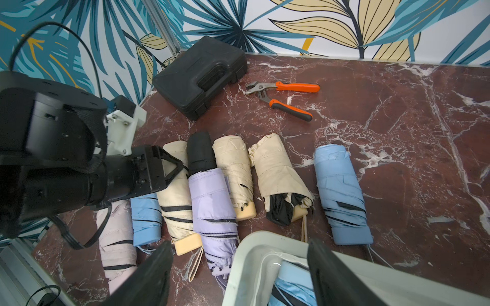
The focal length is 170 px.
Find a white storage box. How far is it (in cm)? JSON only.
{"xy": [246, 248], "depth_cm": 17.9}
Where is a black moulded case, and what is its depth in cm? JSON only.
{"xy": [199, 79], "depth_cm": 46.6}
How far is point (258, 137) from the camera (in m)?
0.414
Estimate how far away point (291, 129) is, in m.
0.405
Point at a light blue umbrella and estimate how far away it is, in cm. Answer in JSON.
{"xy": [294, 289], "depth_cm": 23.6}
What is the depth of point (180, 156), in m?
0.395
